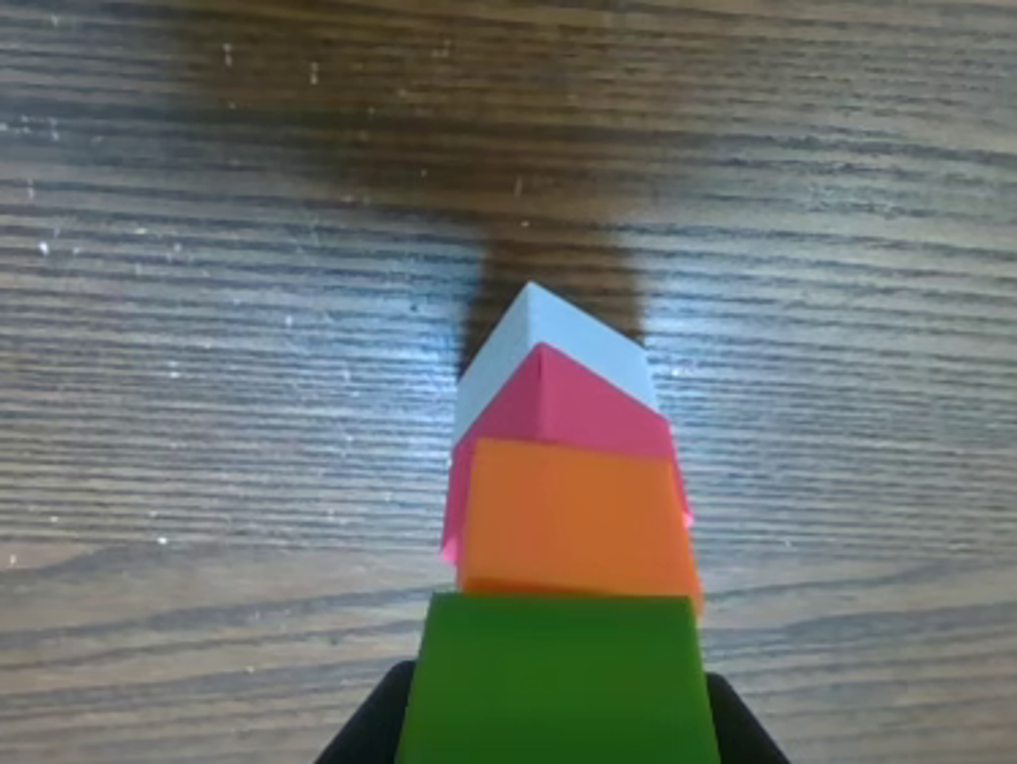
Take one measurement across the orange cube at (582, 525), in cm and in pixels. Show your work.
True size ~ 2.6 cm
Opposite edges: (466, 515), (685, 534)
Size in pixels = sqrt((685 - 466)**2 + (534 - 515)**2) = 220 px
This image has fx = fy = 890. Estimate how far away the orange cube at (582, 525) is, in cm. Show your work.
Distance from the camera = focal length * true size / size in pixels = 890 * 2.6 / 220 = 10.5 cm
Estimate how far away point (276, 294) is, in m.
0.16
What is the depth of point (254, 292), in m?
0.16
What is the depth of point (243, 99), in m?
0.14
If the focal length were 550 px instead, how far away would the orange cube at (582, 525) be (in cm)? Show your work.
Distance from the camera = focal length * true size / size in pixels = 550 * 2.6 / 220 = 6.5 cm
